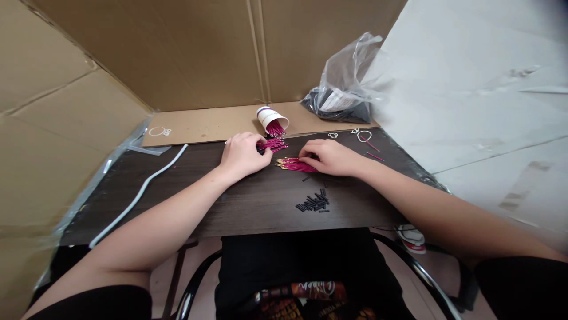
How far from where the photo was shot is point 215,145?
41.0 centimetres

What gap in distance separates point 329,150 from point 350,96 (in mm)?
178

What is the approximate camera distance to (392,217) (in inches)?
11.03

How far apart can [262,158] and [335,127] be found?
0.273m

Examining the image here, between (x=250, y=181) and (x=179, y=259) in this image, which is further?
(x=179, y=259)

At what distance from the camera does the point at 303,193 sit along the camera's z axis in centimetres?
30.6

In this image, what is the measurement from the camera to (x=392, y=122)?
0.380m

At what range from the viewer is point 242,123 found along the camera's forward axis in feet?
1.451

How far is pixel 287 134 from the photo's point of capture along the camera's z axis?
0.413 m

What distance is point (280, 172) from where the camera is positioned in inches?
13.58

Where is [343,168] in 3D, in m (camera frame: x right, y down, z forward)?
(0.123, 0.020, 0.269)

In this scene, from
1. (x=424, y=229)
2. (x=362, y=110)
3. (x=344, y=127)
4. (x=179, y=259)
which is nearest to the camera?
(x=424, y=229)

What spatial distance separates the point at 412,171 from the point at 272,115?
1.279 feet

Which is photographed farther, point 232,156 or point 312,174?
point 312,174

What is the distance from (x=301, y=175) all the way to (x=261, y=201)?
0.390 feet

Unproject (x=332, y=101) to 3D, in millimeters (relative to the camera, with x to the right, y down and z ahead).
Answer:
(137, -196, 356)

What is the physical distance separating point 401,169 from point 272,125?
363 millimetres

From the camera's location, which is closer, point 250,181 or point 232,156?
point 232,156

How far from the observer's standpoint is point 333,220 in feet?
0.898

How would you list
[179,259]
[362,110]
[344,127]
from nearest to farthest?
[362,110] < [344,127] < [179,259]

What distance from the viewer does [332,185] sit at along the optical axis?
31.8 cm

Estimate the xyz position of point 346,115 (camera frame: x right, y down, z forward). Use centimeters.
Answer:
(19.1, -16.9, 40.1)

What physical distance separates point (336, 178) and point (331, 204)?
0.080 metres
